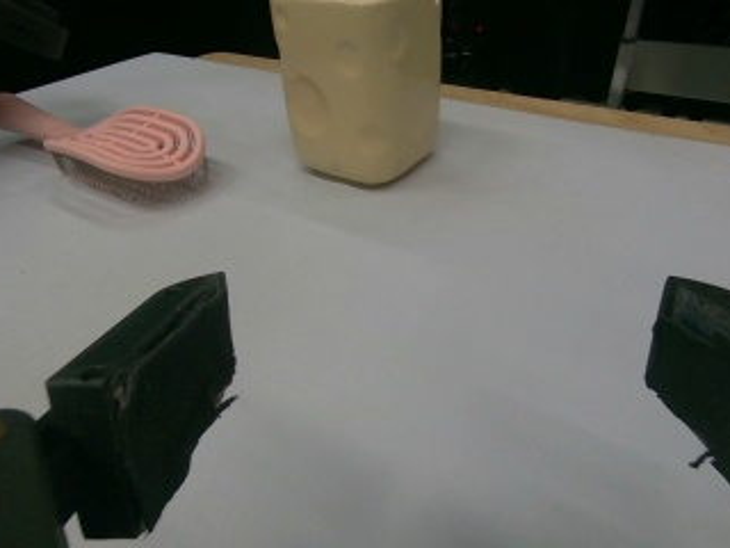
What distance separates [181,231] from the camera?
0.299m

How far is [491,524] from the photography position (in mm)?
151

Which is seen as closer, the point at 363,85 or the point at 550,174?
the point at 363,85

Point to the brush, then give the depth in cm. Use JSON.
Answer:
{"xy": [128, 142], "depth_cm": 33.3}

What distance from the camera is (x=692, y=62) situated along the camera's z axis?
4.583 ft

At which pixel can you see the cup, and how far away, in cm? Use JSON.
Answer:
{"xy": [359, 87], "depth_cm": 28.0}

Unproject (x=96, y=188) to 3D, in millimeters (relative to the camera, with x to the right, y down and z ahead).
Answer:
(-186, -60, 354)

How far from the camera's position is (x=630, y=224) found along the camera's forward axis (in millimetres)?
269

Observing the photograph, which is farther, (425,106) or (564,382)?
(425,106)

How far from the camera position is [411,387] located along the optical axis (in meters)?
0.195

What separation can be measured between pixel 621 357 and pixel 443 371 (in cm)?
7.3

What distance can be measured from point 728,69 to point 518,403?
1.651 meters

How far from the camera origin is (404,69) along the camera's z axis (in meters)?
0.284

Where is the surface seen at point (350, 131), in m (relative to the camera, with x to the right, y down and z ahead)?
(-0.009, -0.086, 0.299)

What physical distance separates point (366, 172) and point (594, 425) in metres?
0.200

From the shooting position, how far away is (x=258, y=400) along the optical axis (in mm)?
196

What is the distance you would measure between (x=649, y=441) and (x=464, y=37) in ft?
6.547

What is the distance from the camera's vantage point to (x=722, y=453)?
0.074 m

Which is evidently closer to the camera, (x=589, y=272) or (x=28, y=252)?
(x=589, y=272)
